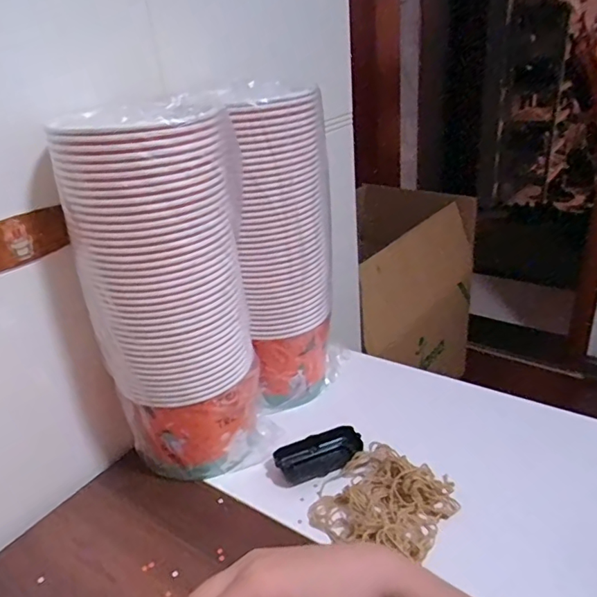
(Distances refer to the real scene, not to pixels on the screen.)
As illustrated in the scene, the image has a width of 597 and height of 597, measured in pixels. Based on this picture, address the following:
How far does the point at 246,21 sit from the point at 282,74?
0.420 ft

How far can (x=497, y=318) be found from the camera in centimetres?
243.9

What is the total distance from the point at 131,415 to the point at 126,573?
167 millimetres

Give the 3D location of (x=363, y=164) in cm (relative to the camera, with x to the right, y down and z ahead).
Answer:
(26.8, -55.4, 209.9)

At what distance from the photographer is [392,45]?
175.4 centimetres

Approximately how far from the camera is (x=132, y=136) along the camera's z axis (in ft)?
1.423

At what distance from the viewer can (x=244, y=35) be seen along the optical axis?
41.18 inches

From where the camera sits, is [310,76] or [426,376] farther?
[310,76]

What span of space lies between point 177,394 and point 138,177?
0.792 feet

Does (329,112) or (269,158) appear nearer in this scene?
(269,158)

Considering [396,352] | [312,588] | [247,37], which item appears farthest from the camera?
[396,352]

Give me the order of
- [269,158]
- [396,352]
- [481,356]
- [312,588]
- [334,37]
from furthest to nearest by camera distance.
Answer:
[481,356] > [396,352] > [334,37] > [269,158] > [312,588]

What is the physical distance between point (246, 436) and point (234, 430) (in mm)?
26

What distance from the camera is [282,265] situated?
626mm

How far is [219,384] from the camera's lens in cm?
57.2

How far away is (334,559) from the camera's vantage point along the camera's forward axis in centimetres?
29.4

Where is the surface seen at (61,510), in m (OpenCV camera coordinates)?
(-0.284, 0.254, 0.609)

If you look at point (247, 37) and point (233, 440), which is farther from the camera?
point (247, 37)

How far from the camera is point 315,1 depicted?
3.020ft

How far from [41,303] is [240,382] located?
0.834ft

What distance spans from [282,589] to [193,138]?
1.175 ft

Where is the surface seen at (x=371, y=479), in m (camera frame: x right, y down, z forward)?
(0.086, 0.214, 0.599)

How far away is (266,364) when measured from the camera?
68.8 cm
